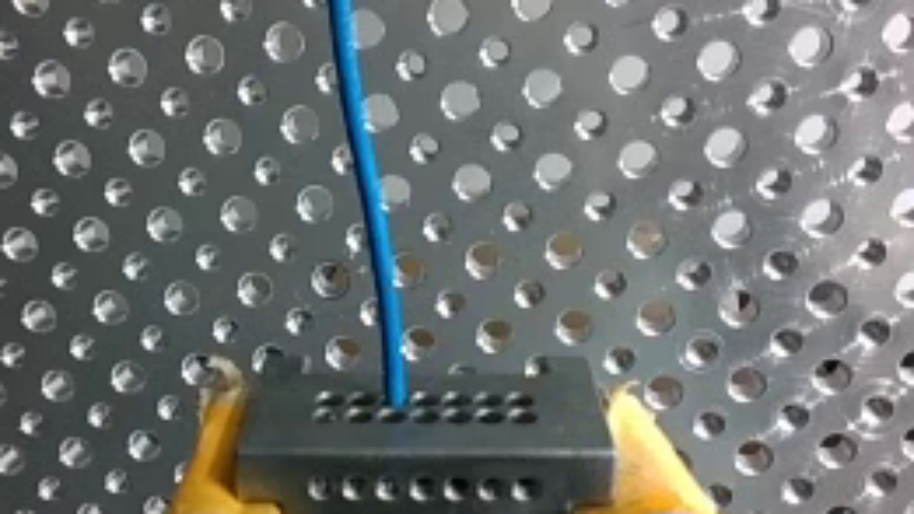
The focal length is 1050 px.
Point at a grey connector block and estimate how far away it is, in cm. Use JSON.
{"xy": [471, 463], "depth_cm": 11.3}
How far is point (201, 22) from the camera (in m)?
0.255
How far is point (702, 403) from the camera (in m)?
0.268
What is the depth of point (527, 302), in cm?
26.7
